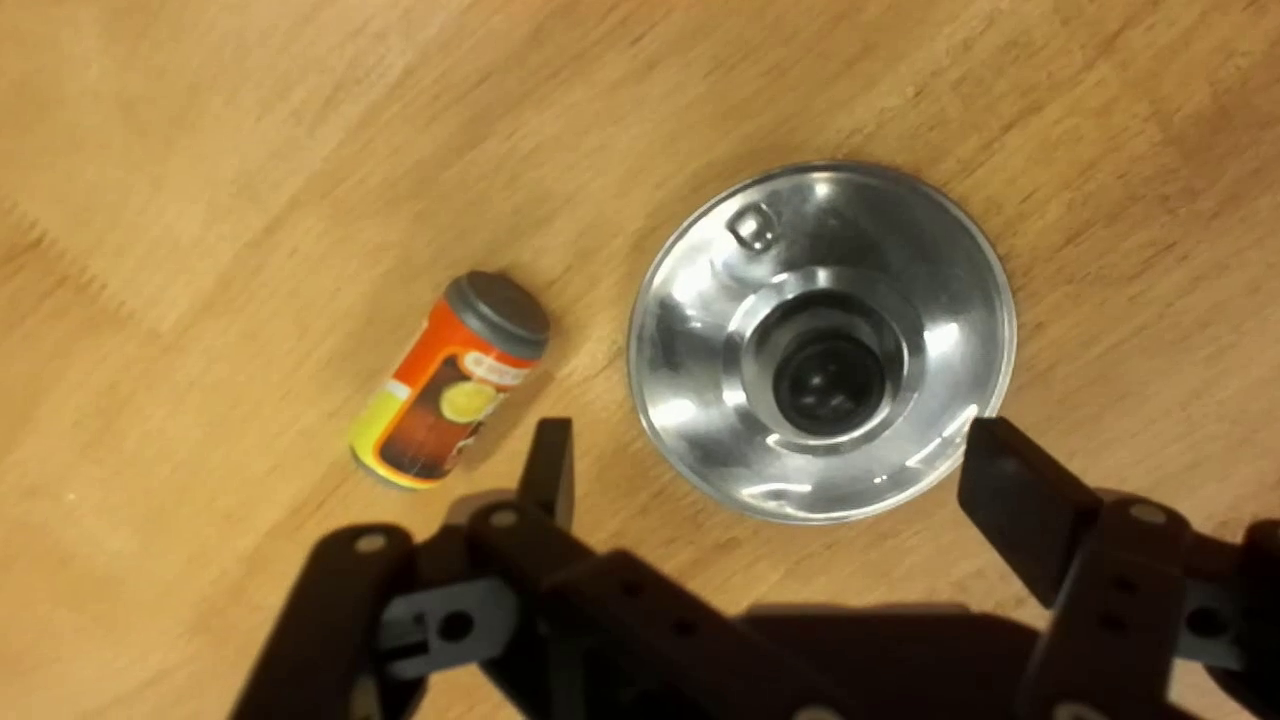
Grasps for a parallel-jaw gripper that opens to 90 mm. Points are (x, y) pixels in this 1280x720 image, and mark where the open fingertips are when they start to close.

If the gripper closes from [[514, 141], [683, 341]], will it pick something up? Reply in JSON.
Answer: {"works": false, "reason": "misses"}

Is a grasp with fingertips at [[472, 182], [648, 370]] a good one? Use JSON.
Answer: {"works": false, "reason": "slips"}

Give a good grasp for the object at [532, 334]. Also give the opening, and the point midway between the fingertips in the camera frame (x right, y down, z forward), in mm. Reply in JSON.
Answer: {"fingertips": [[379, 316], [536, 426]], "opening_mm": 50, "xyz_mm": [-48, 3, 193]}

